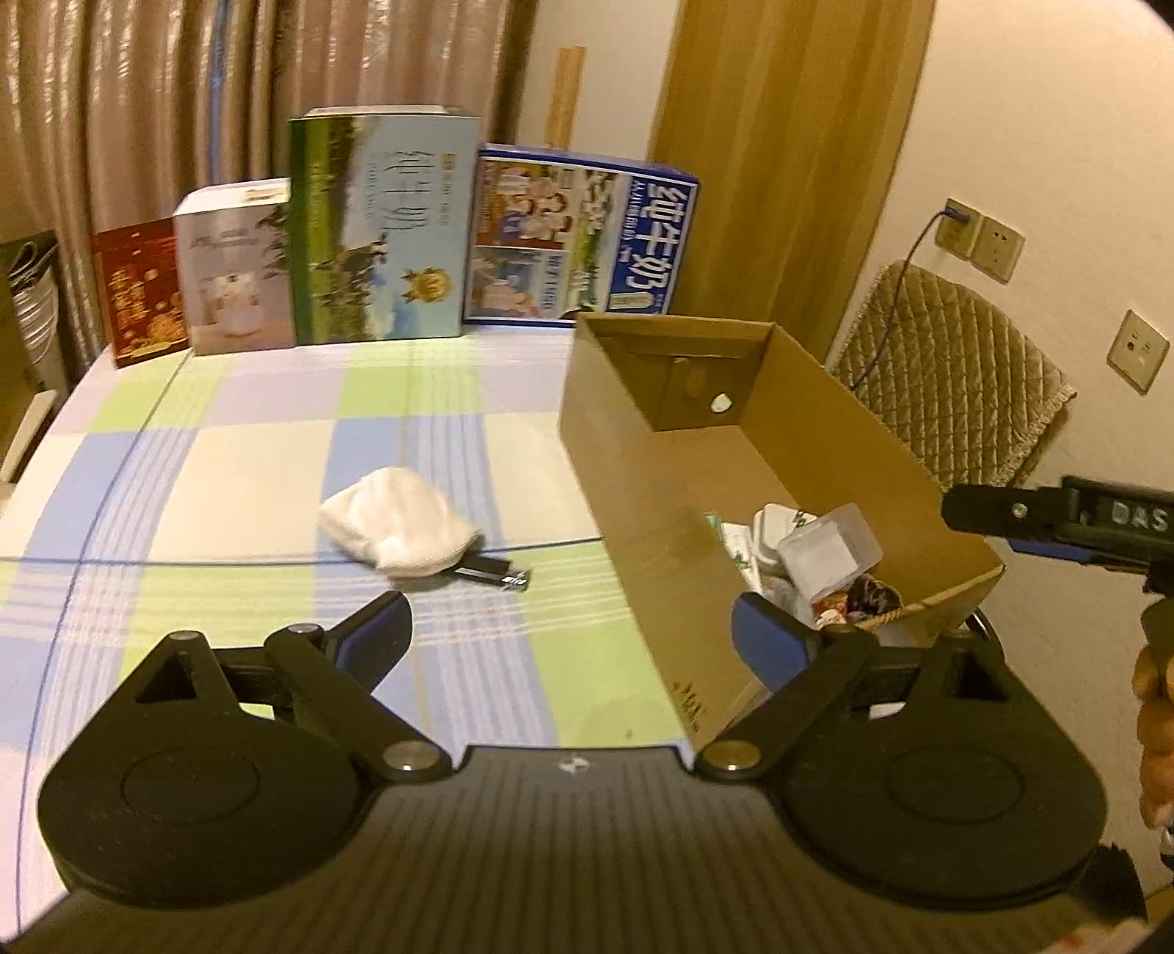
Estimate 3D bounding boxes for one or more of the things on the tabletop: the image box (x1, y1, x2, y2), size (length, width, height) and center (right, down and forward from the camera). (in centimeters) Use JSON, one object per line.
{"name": "white cloth", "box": [318, 467, 478, 579], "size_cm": [9.5, 6.9, 5.1], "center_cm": [-13.5, 3.9, 37.4]}

